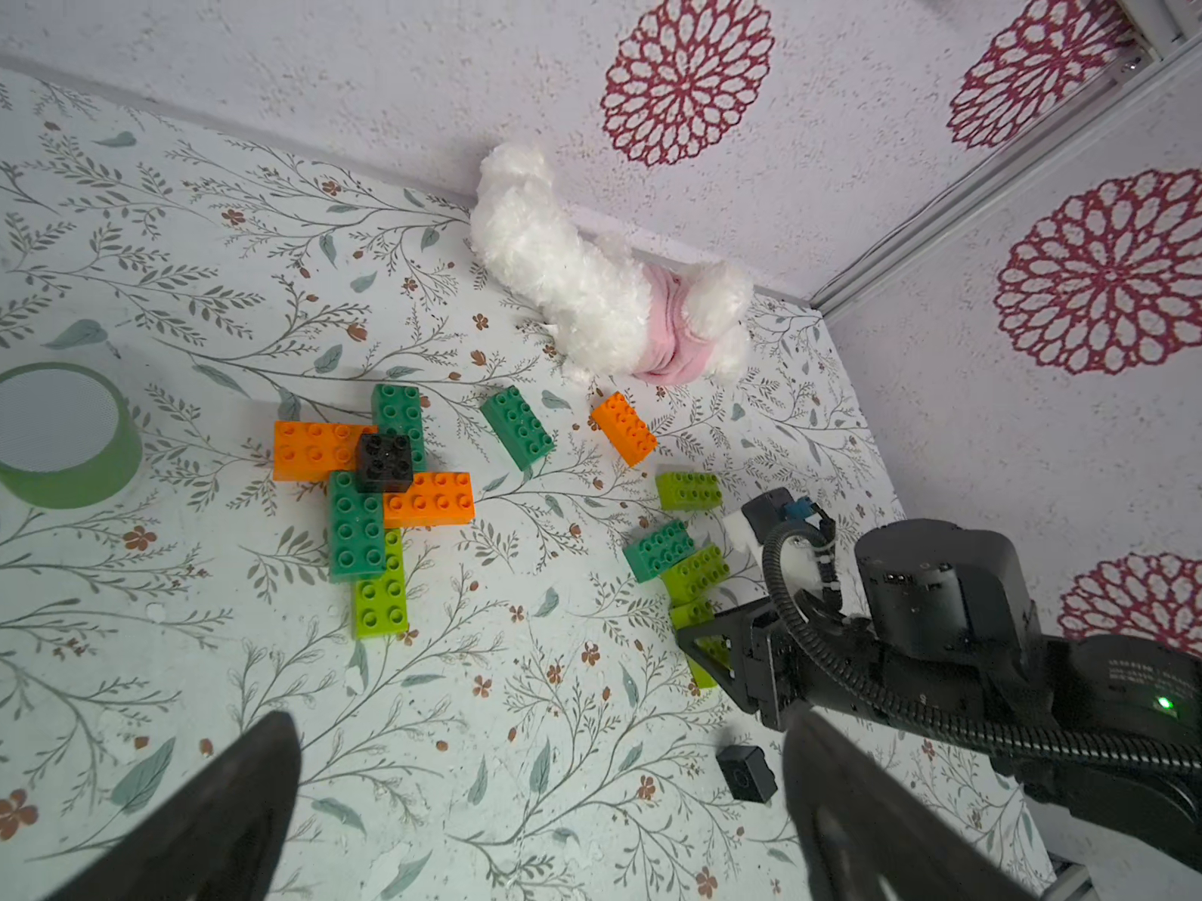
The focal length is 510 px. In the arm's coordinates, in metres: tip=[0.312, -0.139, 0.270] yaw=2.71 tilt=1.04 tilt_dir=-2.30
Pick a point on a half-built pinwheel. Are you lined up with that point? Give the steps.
Half-built pinwheel: at (376, 486)
Where the gripper would land if it went straight down: (350, 742)
Offset right in the picture ≈ -0.015 m (as if seen from straight overhead; perspective puts the point's pixel right of the landing spot)
Offset up in the picture ≈ 0.135 m
Picture right, in the arm's axes = (cos(yaw), sin(yaw)) = (cos(2.71), sin(2.71)) = (-0.908, 0.418)
Picture up, in the arm's axes = (-sin(yaw), cos(yaw)) = (-0.418, -0.908)
Move = offset right × picture right + offset up × picture up = -0.015 × (-0.908, 0.418) + 0.135 × (-0.418, -0.908) = (-0.043, -0.129) m
Goal = tip + move = (0.312, -0.139) + (-0.043, -0.129) = (0.269, -0.268) m
Length of the move = √((-0.043)² + (-0.129)²) = 0.136 m
Lined up (within 0.02 m)? 0.136 ≥ 0.02, so no
